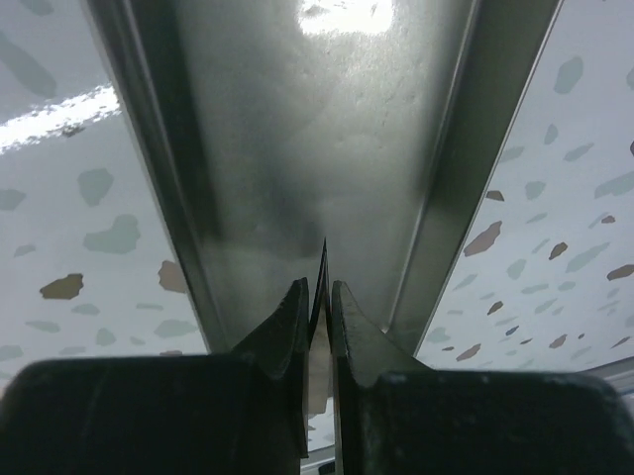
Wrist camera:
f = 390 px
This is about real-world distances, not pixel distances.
distance the spot at pixel (339, 333) to the spot at pixel (369, 219) - 65 mm.
far object the spot at pixel (48, 279) vs the spot at pixel (339, 333) - The spot at pixel (48, 279).
the spot at pixel (48, 279)–the spot at pixel (490, 143) distance - 158 mm.
